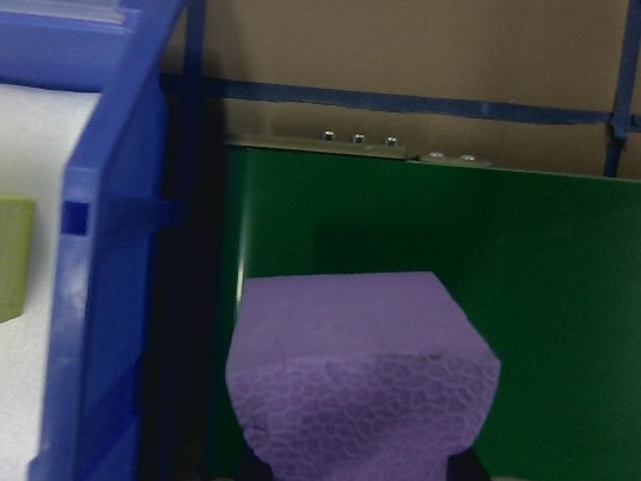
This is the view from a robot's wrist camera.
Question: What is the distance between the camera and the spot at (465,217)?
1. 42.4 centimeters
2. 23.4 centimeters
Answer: 2. 23.4 centimeters

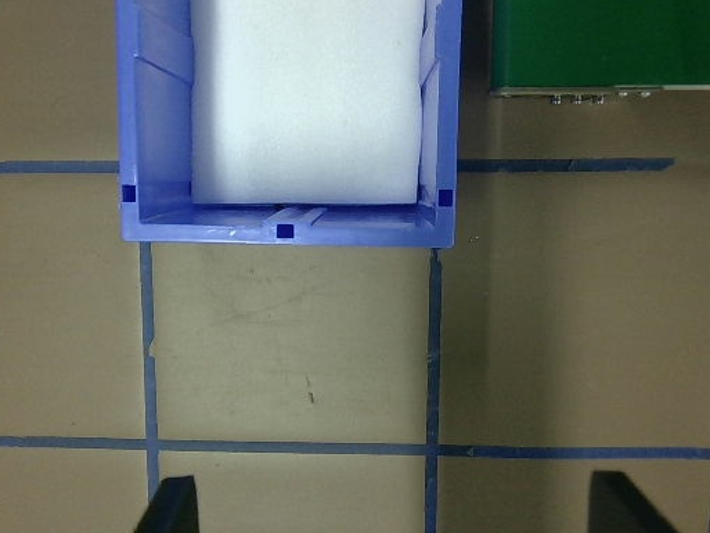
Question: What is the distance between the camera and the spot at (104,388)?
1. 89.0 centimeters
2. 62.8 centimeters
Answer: 2. 62.8 centimeters

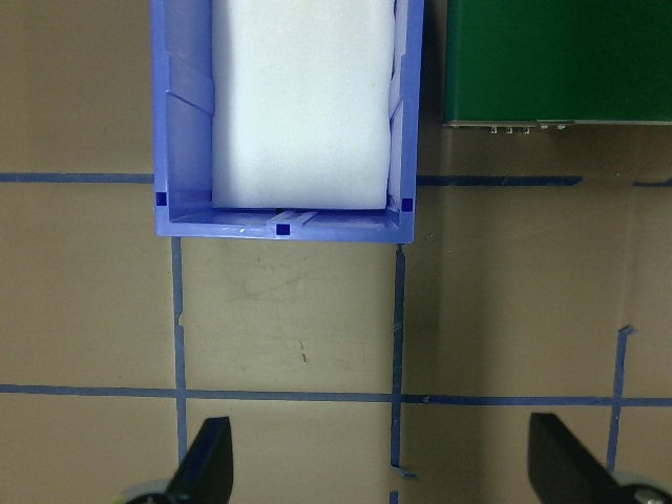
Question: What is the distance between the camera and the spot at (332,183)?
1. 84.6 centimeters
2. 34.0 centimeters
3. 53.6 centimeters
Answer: 3. 53.6 centimeters

